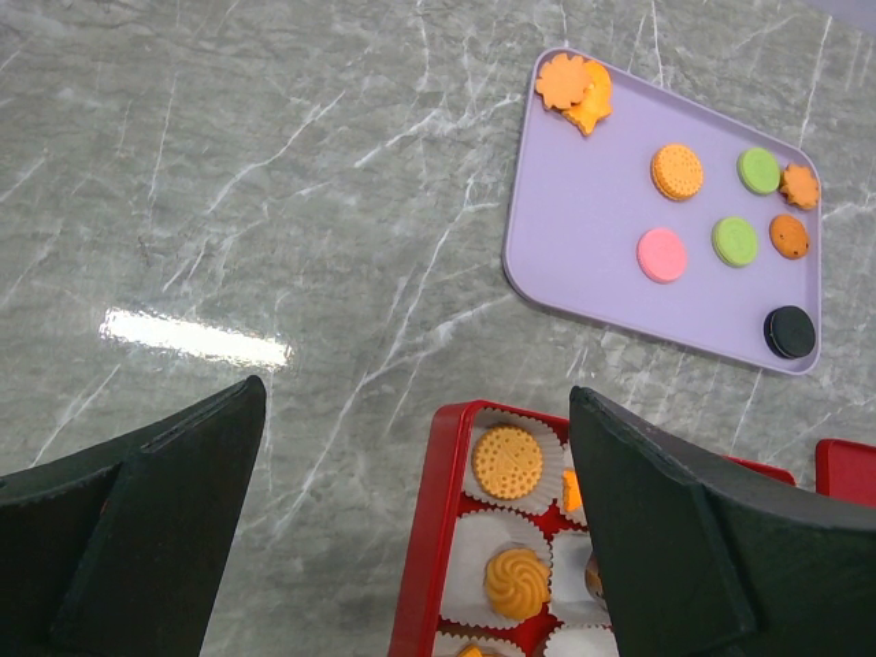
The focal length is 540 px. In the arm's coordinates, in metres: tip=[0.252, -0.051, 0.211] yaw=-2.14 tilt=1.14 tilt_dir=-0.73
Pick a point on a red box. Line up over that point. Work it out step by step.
Red box: at (442, 503)
Spot straight below the gripper: (321, 427)
Offset right in the image ≈ 0.065 m
Offset up in the image ≈ -0.042 m
Image right, in the arm's axes = (cos(yaw), sin(yaw)) = (cos(-2.14), sin(-2.14)) = (-0.539, -0.842)
Image up, in the arm's axes = (-sin(yaw), cos(yaw)) = (0.842, -0.539)
Move = offset right × image right + offset up × image up = 0.065 × (-0.539, -0.842) + (-0.042) × (0.842, -0.539) = (-0.070, -0.032) m
Target = tip + move = (0.252, -0.051) + (-0.070, -0.032) = (0.182, -0.083) m
Length of the move = √((-0.070)² + (-0.032)²) = 0.077 m
Lined up to begin with (within 0.02 m)? 0.077 ≥ 0.02, so no
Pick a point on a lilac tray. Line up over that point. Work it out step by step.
Lilac tray: at (585, 201)
Spot straight below the gripper: (321, 427)
Offset right in the image ≈ 0.195 m
Offset up in the image ≈ 0.183 m
Image right, in the arm's axes = (cos(yaw), sin(yaw)) = (cos(-2.14), sin(-2.14)) = (-0.539, -0.842)
Image up, in the arm's axes = (-sin(yaw), cos(yaw)) = (0.842, -0.539)
Move = offset right × image right + offset up × image up = 0.195 × (-0.539, -0.842) + 0.183 × (0.842, -0.539) = (0.049, -0.263) m
Target = tip + move = (0.252, -0.051) + (0.049, -0.263) = (0.301, -0.314) m
Length of the move = √(0.049² + (-0.263)²) = 0.268 m
Lined up to begin with (within 0.02 m)? 0.268 ≥ 0.02, so no
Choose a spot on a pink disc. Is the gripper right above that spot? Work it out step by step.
Pink disc: at (661, 253)
Spot straight below the gripper: (321, 427)
Offset right in the image ≈ 0.262 m
Offset up in the image ≈ 0.147 m
Image right, in the arm's axes = (cos(yaw), sin(yaw)) = (cos(-2.14), sin(-2.14)) = (-0.539, -0.842)
Image up, in the arm's axes = (-sin(yaw), cos(yaw)) = (0.842, -0.539)
Move = offset right × image right + offset up × image up = 0.262 × (-0.539, -0.842) + 0.147 × (0.842, -0.539) = (-0.017, -0.300) m
Target = tip + move = (0.252, -0.051) + (-0.017, -0.300) = (0.235, -0.351) m
Length of the move = √((-0.017)² + (-0.300)²) = 0.300 m
Lined up (within 0.02 m)? 0.300 ≥ 0.02, so no
